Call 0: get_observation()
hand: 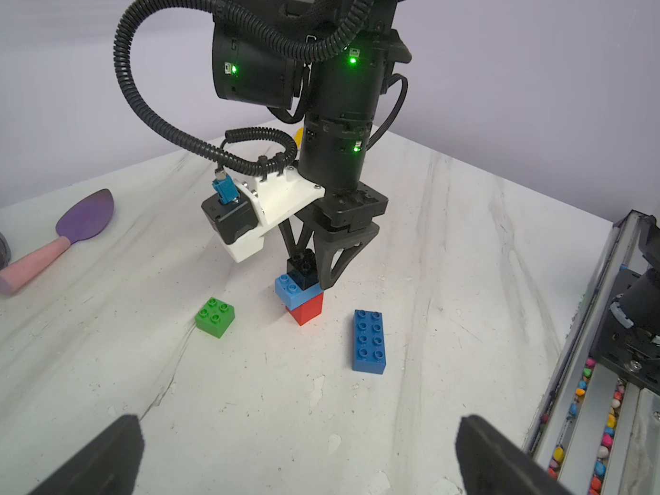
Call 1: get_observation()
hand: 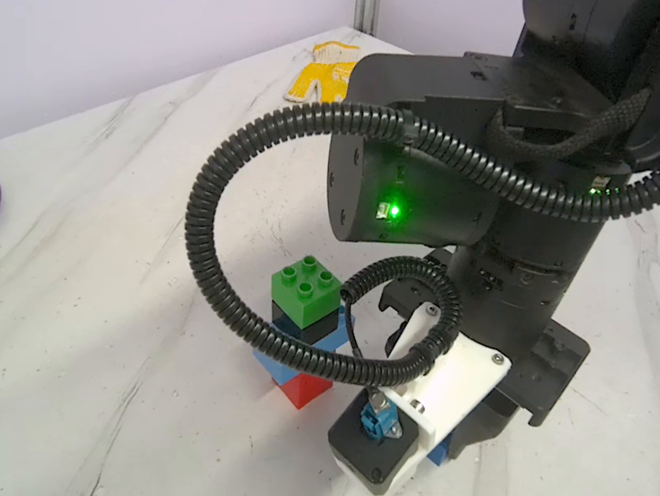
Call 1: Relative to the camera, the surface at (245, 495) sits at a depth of 324 mm.
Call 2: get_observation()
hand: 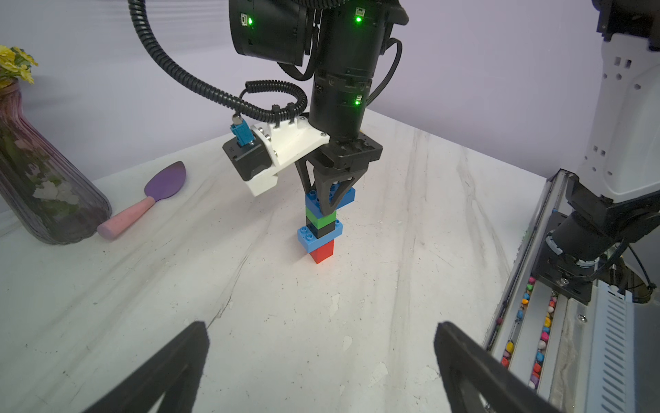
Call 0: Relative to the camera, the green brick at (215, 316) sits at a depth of 355 mm.
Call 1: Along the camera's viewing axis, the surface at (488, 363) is 275 mm out.
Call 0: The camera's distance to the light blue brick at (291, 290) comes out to 344 mm.
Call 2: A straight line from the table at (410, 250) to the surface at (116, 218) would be 500 mm long.
